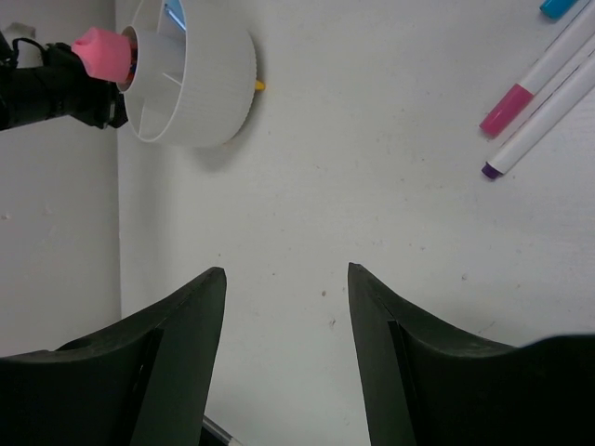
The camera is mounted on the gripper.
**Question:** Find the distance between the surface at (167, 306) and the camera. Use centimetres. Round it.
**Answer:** 10

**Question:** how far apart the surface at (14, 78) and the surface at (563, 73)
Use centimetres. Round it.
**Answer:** 47

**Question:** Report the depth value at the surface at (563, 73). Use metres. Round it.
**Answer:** 0.20

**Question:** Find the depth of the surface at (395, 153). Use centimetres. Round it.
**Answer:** 28

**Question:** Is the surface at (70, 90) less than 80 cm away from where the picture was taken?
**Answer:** Yes

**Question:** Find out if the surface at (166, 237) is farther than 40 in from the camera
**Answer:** No

